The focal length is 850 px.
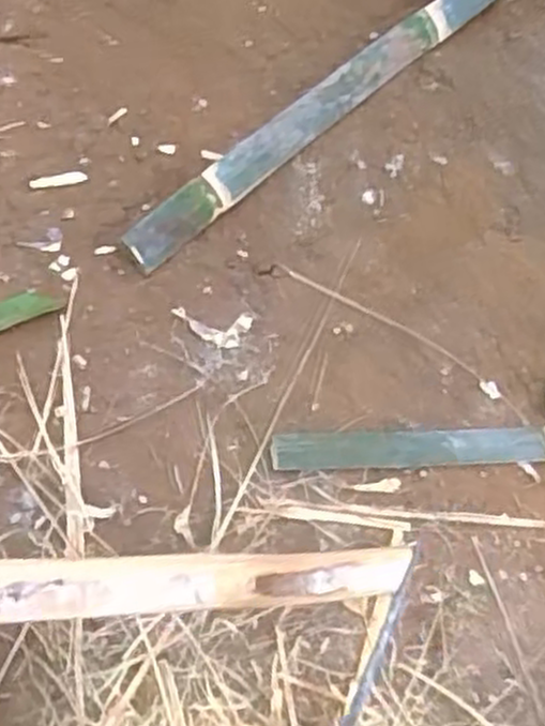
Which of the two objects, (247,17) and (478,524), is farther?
(247,17)

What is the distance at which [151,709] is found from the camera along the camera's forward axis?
1.824ft

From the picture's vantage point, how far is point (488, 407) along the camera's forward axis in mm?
700

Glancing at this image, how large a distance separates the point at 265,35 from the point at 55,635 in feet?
2.222

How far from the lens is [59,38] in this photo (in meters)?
0.939

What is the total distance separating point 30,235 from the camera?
2.509ft

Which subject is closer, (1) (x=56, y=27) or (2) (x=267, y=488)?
(2) (x=267, y=488)

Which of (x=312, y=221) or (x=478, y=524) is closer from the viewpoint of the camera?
(x=478, y=524)

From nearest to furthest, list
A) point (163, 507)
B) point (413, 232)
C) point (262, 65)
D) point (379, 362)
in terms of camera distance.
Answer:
point (163, 507), point (379, 362), point (413, 232), point (262, 65)

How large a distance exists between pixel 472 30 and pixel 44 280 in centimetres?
57.3

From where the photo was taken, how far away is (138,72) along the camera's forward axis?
908 millimetres

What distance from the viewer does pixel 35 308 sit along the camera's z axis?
715 millimetres

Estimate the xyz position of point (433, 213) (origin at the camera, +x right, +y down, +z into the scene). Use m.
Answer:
(0.152, -0.143, 0.814)

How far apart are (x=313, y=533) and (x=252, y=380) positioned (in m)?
0.135

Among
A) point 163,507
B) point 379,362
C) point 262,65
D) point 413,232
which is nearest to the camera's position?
point 163,507

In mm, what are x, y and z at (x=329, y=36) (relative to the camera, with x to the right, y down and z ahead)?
(65, -372, 956)

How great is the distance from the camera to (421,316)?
0.748m

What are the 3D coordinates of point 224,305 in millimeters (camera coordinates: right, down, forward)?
(-42, -50, 740)

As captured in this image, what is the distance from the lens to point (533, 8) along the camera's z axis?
1.005 metres

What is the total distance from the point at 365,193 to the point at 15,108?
1.241ft

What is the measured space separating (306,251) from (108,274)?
0.184 metres

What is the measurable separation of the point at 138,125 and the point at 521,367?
44.9 centimetres

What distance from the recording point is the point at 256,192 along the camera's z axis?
816 millimetres
